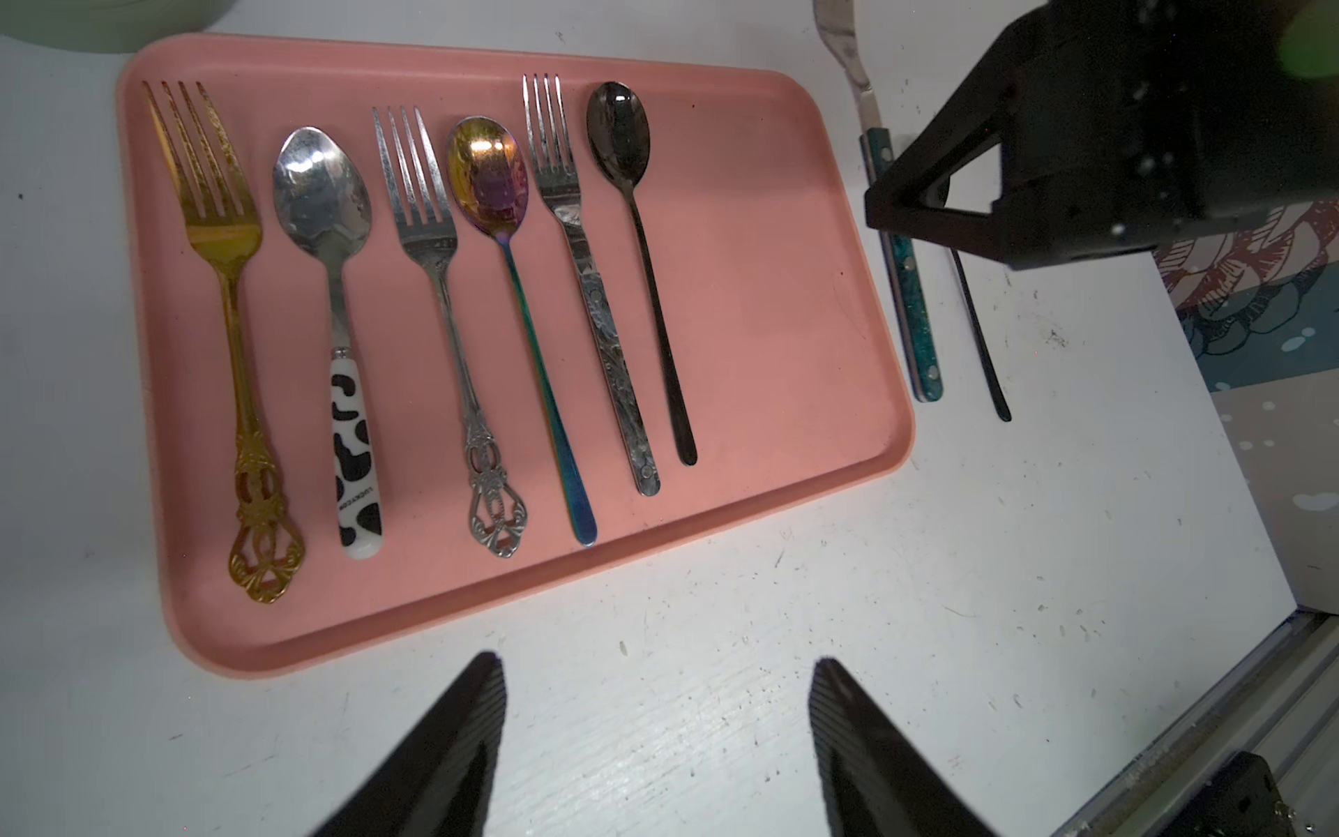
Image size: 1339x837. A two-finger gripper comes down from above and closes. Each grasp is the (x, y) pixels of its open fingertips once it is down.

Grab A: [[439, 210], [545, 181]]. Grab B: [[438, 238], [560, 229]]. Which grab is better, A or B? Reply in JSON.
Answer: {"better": "A", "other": "slips"}

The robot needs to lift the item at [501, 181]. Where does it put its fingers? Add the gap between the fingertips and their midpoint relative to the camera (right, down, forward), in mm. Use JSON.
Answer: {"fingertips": [[406, 186], [558, 169]], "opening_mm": 80, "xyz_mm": [-94, -117, 253]}

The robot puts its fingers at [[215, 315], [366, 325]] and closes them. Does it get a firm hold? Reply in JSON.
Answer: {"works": false, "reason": "slips"}

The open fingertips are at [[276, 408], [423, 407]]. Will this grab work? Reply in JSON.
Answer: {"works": true}

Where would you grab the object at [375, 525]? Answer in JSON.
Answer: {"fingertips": [[308, 440], [399, 425]]}

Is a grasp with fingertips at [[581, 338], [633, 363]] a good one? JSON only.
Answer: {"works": false, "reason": "slips"}

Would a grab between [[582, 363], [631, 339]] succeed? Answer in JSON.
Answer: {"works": true}

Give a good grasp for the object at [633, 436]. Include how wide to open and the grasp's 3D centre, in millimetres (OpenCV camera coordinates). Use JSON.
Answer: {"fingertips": [[583, 376], [642, 362]], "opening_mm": 35, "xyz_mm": [-26, -21, 258]}

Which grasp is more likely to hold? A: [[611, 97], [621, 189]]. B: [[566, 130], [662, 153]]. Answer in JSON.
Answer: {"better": "B", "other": "slips"}

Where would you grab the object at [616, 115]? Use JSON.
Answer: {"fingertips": [[566, 166], [670, 167]]}

